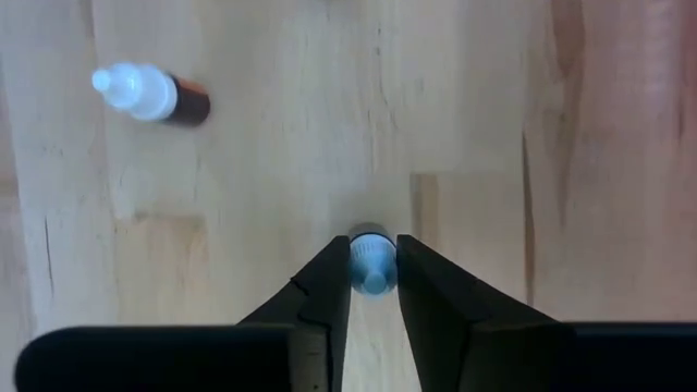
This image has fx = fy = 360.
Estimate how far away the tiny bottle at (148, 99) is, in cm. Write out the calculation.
True size ≈ 1.8 cm
Opposite edges: (140, 119), (161, 70)
Size in the image = √((161 − 140)² + (119 − 70)²) = 53 px
Distance = focal length × true size ÷ size in the image = 360 × 1.8 ÷ 53 = 12.2 cm
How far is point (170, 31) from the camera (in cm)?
14.9
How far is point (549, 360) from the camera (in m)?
0.04
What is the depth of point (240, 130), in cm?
14.8
